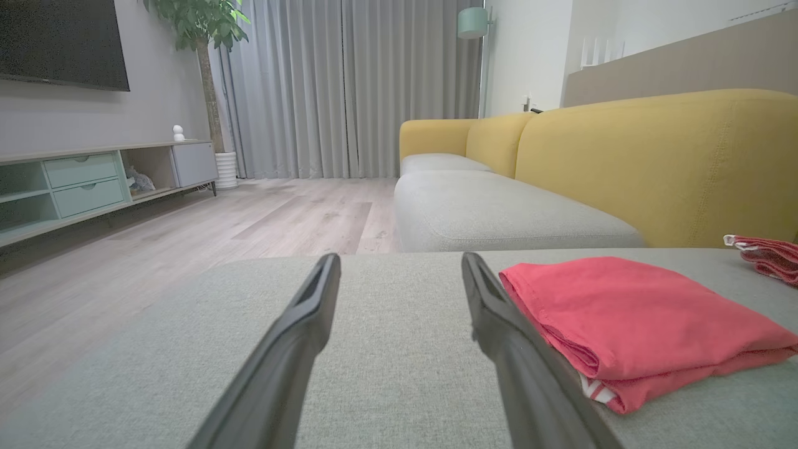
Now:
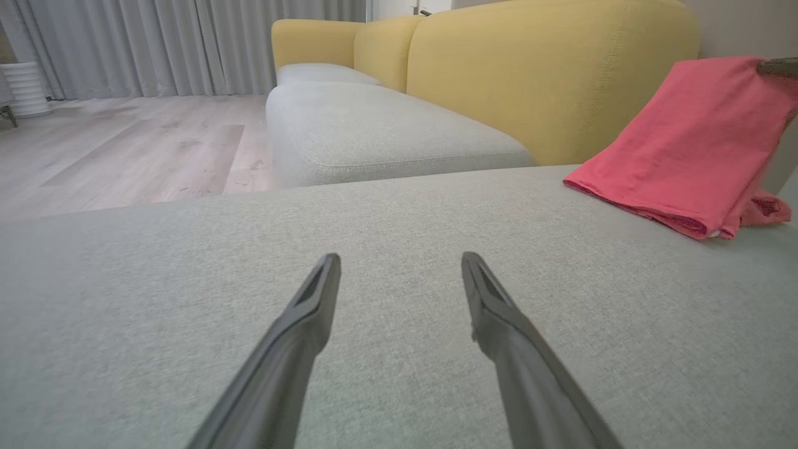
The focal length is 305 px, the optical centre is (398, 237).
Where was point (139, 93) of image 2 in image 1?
[296, 176]
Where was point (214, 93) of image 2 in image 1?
[349, 177]
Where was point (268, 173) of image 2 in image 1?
[390, 241]
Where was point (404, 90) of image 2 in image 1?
[513, 175]
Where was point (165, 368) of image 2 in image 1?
[387, 336]
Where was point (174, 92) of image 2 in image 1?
[321, 175]
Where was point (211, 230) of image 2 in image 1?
[391, 272]
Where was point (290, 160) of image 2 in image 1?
[420, 232]
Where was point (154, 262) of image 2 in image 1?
[365, 286]
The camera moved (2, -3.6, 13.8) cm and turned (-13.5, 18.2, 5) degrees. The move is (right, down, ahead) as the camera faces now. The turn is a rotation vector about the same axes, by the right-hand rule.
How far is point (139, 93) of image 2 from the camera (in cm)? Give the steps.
Match in image 1: (296, 176)
Lens distortion: too large to triangulate
Estimated depth ≈ 277.8 cm
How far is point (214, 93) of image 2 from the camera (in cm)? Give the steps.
Match in image 1: (349, 177)
Lens distortion: small
Corrected for the turn = (349, 177) rotated by (13.5, -18.2, -5) degrees = (221, 94)
Shift in x = 221 - 214 = 7 px, too small to triangulate
Estimated depth ≈ 299.3 cm
